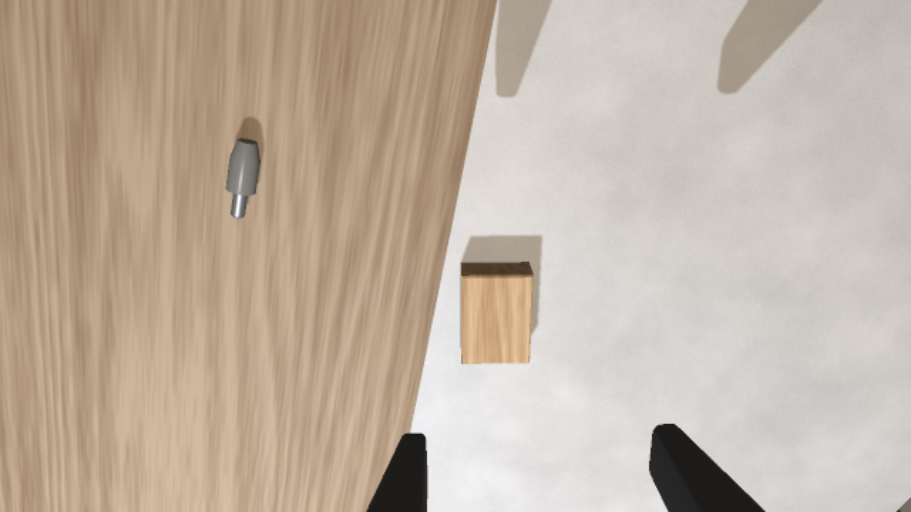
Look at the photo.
From where the picture was taken, the block is about 0.247 metres away.
Along where the gripper points, the separation between its tips and the plug is 0.091 metres.
For a straight-on approach to the plug, shift the end effector 0.102 metres to the left and 0.059 metres up.
The along-axis distance from the fingertips to pixel (826, 71) works out to 0.100 metres.
The TCP reaches pixel (685, 27) after a tool-frame translation of 0.065 metres to the right, 0.111 metres up and 0.101 metres forward.
